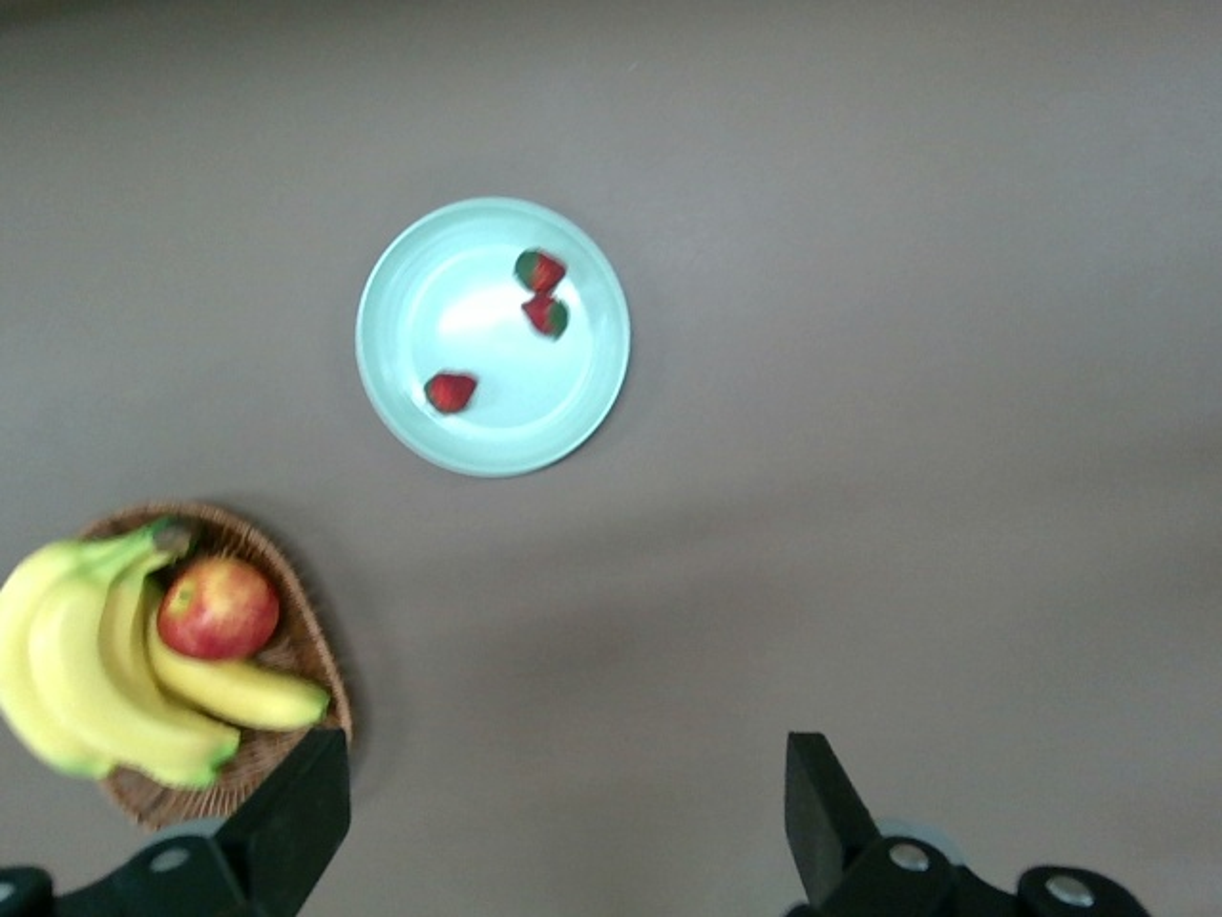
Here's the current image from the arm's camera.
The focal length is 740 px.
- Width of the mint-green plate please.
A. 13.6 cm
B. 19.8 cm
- B
